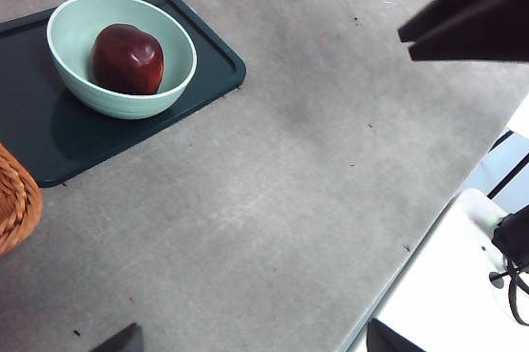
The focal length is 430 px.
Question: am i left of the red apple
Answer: No

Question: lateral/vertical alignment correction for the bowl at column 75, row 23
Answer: Needs 15.7 centimeters left and 10.6 centimeters up to point at the bowl.

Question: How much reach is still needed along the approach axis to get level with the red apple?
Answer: About 28.5 centimeters along the axis.

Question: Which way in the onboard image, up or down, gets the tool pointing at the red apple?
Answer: Up, as the camera sees it.

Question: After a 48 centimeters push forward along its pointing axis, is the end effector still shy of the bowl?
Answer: No

